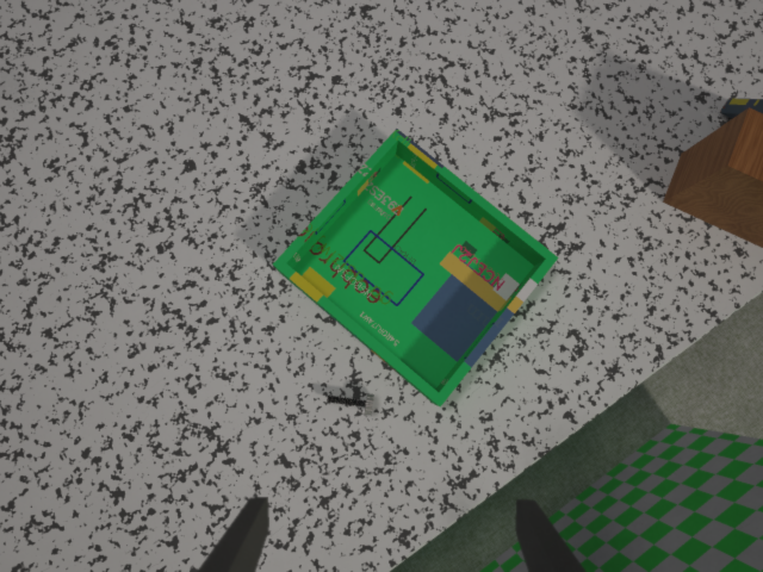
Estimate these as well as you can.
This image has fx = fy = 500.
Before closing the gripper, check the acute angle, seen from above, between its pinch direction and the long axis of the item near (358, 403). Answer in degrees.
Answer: 8
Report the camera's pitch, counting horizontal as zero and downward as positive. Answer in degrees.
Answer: 80
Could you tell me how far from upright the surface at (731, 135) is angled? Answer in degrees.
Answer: 0
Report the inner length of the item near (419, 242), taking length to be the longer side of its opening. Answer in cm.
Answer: 13.2
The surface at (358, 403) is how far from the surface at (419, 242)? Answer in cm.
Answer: 12.2
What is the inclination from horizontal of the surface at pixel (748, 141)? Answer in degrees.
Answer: 0
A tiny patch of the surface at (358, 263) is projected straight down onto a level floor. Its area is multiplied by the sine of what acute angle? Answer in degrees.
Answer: 90
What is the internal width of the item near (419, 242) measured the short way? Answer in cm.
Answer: 11.7
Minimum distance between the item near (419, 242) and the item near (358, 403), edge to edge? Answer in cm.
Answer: 2.2
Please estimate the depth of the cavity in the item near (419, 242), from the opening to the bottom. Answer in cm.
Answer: 2.3
